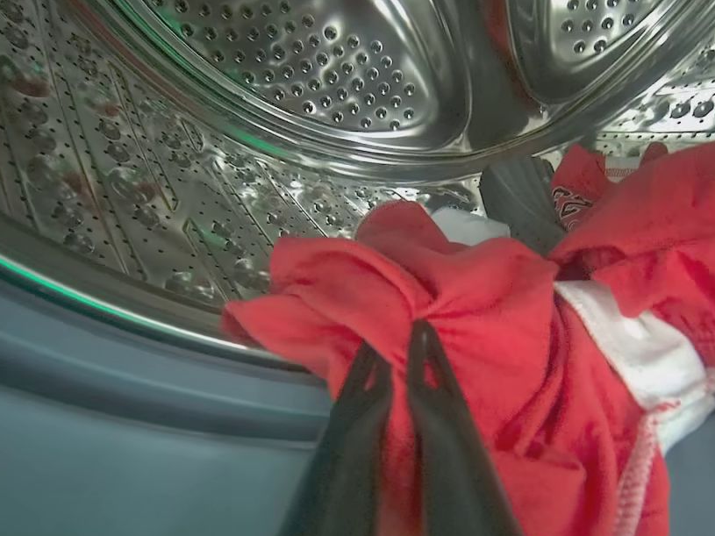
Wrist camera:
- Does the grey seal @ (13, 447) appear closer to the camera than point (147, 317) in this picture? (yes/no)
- Yes
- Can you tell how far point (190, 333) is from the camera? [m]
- About 0.168 m
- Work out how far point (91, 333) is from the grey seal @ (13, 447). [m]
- About 0.039 m
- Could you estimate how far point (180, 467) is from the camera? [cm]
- About 13.8 cm
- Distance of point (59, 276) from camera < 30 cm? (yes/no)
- Yes
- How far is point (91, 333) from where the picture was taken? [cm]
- About 14.3 cm
